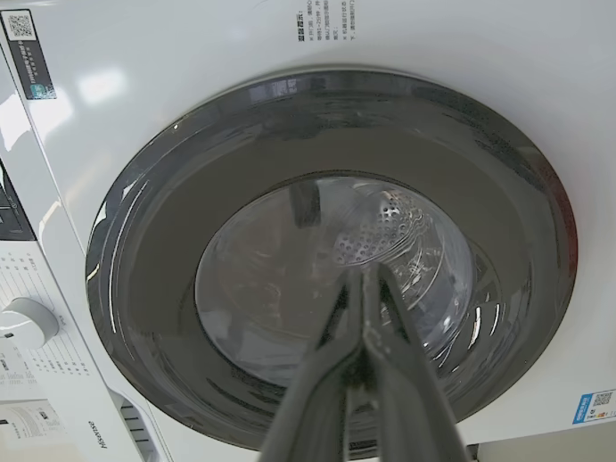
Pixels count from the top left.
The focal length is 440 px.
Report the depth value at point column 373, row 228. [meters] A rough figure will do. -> about 0.49 meters
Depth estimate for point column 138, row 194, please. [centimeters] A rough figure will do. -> about 39 centimeters
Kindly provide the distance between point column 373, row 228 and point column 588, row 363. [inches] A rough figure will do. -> about 16 inches
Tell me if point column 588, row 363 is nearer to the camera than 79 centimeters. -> yep
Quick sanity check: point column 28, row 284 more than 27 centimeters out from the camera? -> yep
